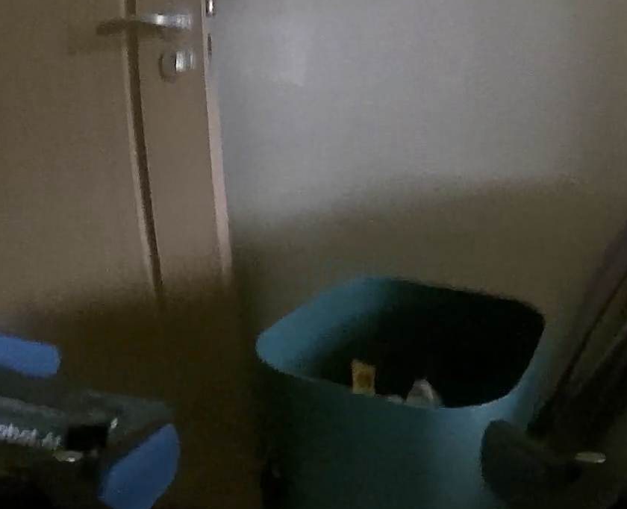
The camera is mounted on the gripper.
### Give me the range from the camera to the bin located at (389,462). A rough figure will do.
approx. 37 centimeters

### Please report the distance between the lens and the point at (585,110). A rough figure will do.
approx. 63 centimeters

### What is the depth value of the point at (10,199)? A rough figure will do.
approx. 94 centimeters

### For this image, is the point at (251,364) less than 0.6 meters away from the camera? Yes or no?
no

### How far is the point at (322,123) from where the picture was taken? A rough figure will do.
approx. 82 centimeters

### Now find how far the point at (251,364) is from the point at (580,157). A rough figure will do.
approx. 68 centimeters

